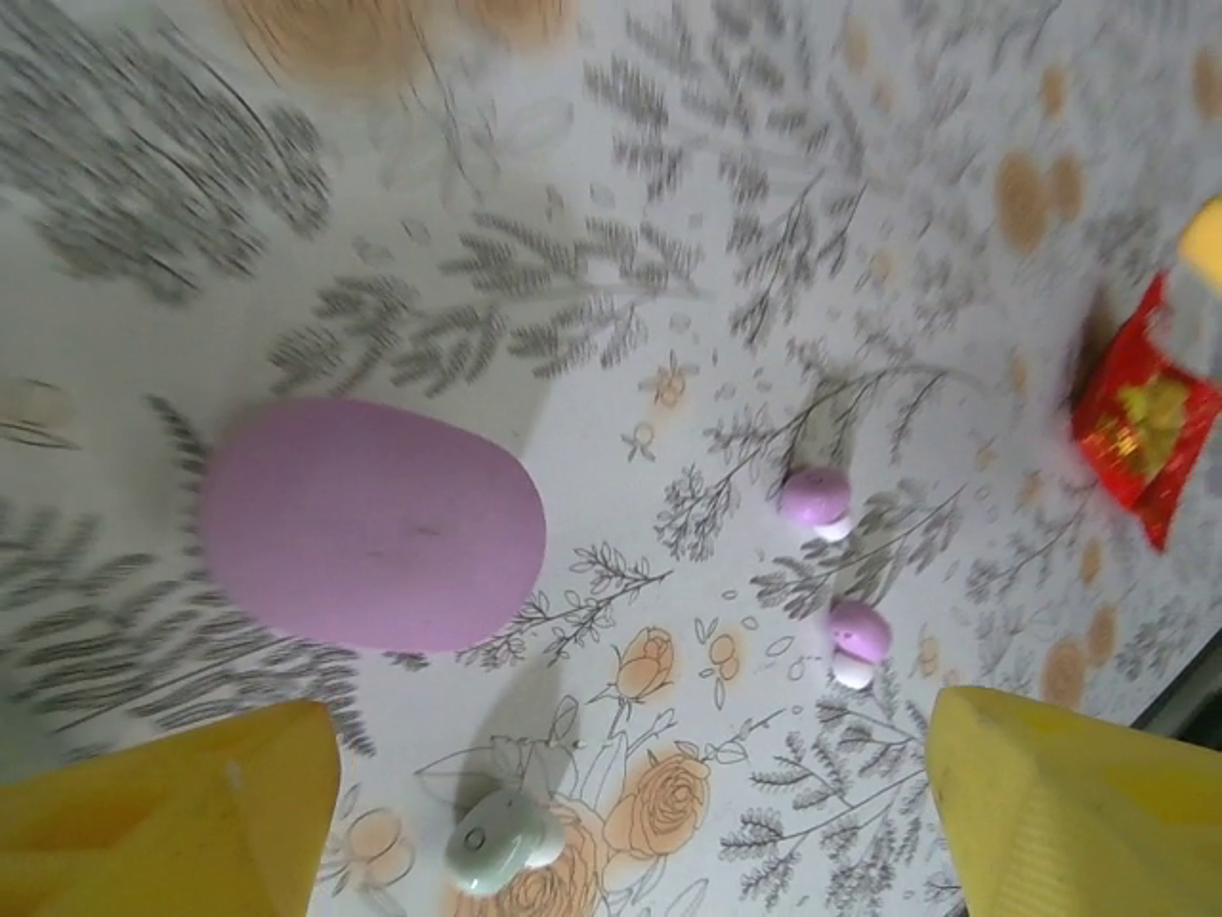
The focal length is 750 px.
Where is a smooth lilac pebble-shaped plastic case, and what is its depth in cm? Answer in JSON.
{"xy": [367, 522], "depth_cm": 12.0}
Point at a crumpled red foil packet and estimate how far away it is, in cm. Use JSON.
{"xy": [1146, 423], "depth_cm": 33.0}
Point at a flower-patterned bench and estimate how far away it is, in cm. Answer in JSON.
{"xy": [575, 230], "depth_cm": 17.3}
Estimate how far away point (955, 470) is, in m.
0.267
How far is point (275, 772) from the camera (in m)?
0.080
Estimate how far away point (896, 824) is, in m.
0.253
